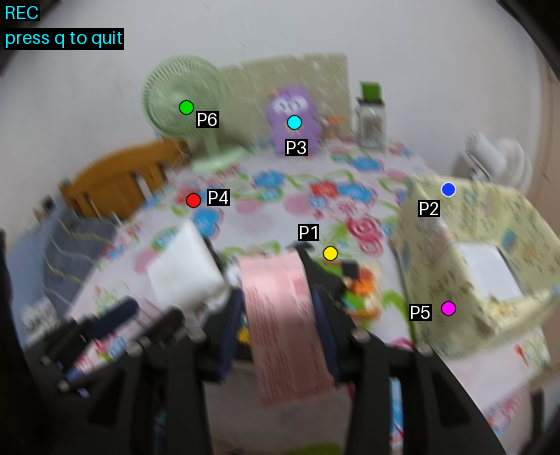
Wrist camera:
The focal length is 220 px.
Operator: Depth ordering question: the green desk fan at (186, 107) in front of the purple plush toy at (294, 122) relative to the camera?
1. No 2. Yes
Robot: 2
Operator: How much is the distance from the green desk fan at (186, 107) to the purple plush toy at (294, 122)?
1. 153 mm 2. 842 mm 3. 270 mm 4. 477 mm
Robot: 3
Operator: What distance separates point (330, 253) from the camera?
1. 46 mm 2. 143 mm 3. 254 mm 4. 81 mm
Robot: 3
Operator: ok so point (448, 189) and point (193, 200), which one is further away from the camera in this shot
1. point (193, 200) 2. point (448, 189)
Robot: 1
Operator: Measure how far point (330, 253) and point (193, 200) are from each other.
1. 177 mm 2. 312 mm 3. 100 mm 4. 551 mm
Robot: 2
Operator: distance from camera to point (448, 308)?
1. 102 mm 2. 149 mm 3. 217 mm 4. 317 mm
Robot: 1
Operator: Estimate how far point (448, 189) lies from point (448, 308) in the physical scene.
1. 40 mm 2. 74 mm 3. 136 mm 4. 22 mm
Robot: 3
